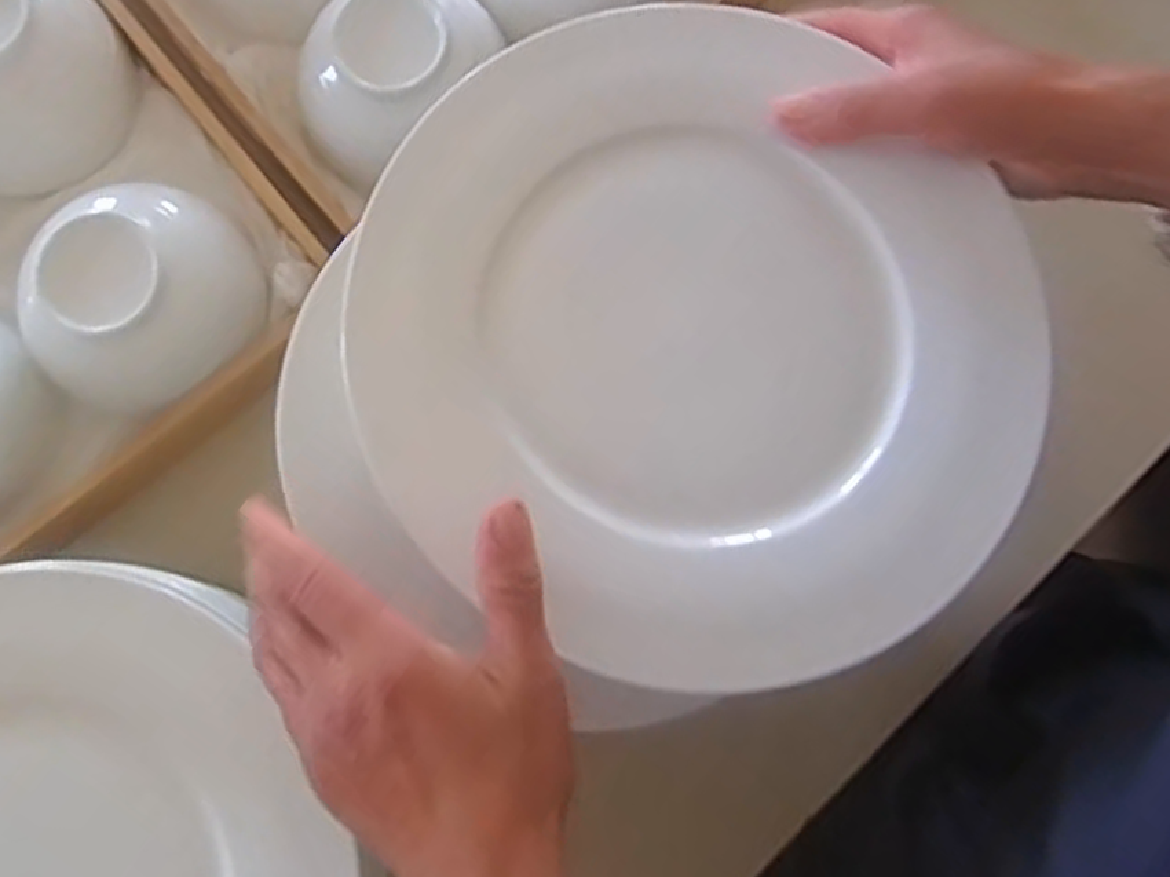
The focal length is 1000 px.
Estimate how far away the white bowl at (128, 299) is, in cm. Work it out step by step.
Endpoints: (16, 299), (270, 299)
Physical span ≈ 12.4 cm
Span in the image = 270 − 16 = 254 px
Distance = focal length × physical span ÷ span in the image = 1000 × 12.4 ÷ 254 = 48.8 cm
